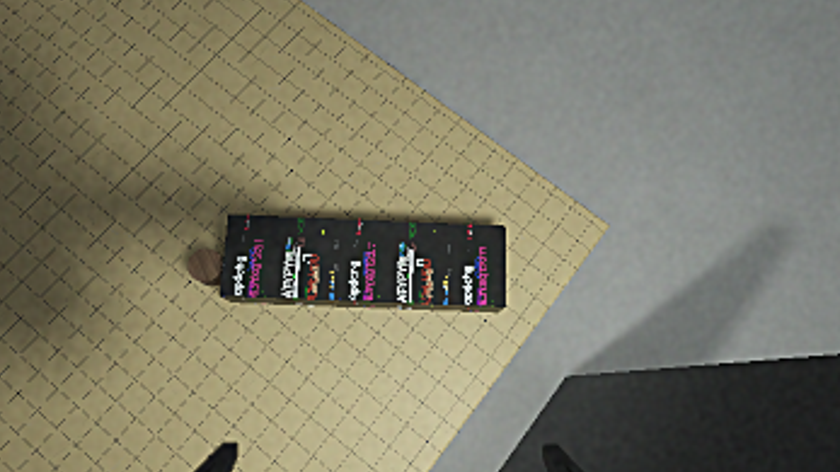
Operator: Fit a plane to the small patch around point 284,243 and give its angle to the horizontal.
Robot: 0°.
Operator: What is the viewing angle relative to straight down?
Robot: 17°.
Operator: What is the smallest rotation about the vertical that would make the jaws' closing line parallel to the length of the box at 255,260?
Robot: 1°.
